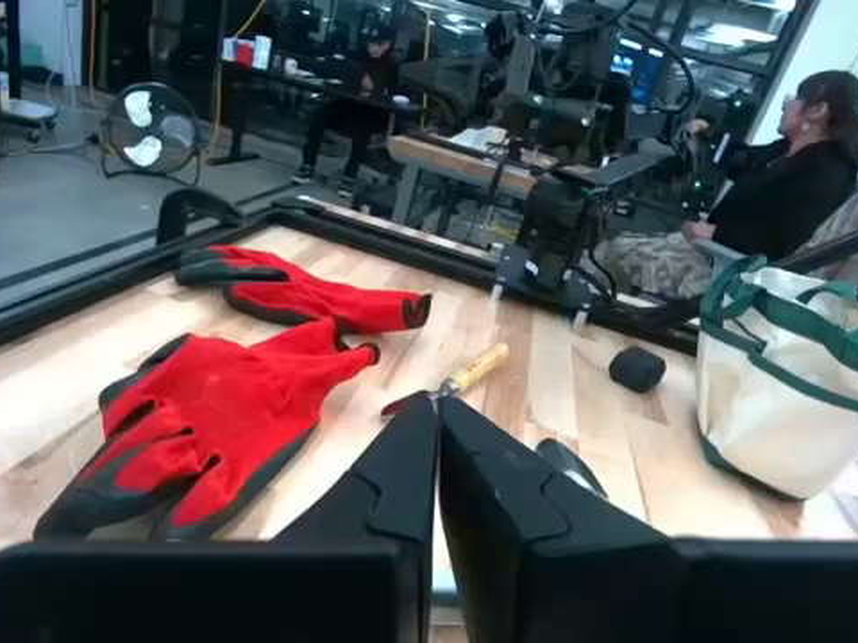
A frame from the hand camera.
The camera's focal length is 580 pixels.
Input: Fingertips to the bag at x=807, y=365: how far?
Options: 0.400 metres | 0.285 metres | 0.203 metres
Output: 0.400 metres
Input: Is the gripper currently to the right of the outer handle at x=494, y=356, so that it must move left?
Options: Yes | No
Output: No
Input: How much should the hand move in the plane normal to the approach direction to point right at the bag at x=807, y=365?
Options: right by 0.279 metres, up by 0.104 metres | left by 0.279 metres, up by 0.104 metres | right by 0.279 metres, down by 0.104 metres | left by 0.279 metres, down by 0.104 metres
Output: right by 0.279 metres, down by 0.104 metres
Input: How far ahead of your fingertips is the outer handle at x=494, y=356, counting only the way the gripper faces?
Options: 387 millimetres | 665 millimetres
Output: 387 millimetres
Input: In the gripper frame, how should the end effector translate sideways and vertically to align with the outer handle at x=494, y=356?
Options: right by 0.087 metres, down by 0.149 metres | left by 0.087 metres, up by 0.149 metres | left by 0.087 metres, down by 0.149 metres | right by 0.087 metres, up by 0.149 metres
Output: right by 0.087 metres, down by 0.149 metres
